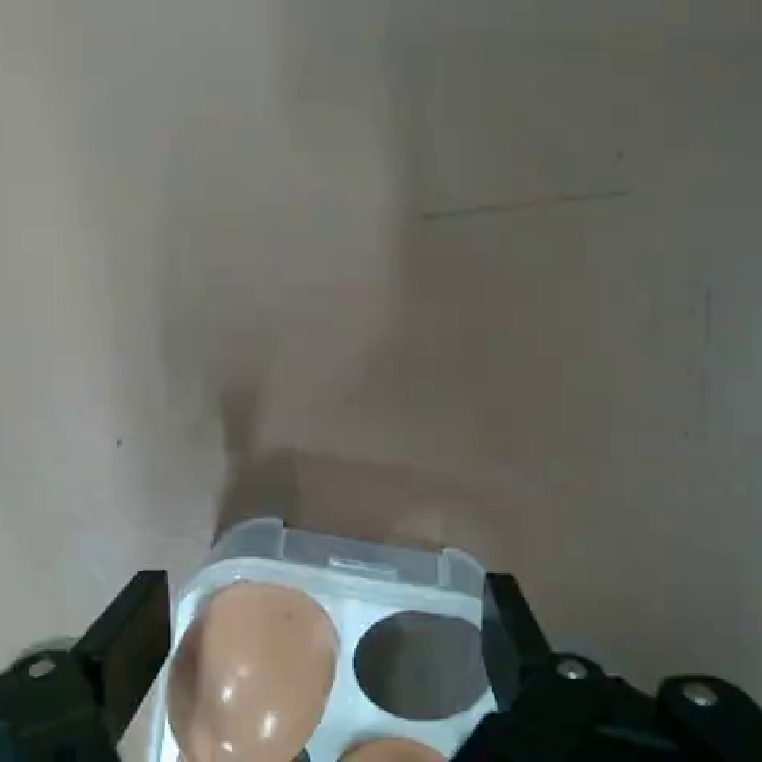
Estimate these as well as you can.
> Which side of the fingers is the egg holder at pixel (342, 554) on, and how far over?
right: 0.002 metres
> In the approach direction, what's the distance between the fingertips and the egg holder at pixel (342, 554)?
0.030 metres
